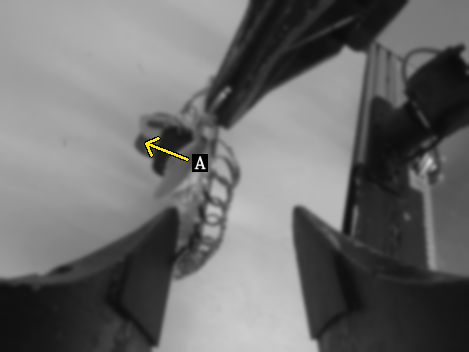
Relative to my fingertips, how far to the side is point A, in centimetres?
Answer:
Left: 5.3 cm
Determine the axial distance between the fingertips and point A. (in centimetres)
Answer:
4.5 cm
